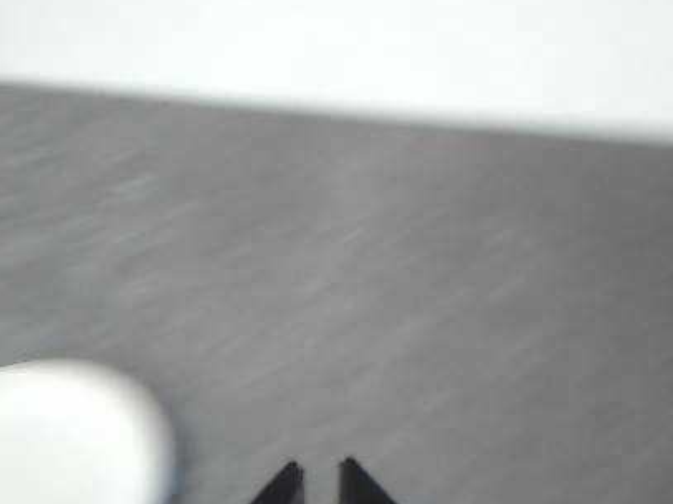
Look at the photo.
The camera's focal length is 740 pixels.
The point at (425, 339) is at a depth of 58.5 centimeters.
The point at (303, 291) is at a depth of 63.8 centimeters.
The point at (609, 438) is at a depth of 50.2 centimeters.
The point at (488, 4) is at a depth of 77.1 centimeters.
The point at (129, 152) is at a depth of 84.0 centimeters.
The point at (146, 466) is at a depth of 47.5 centimeters.
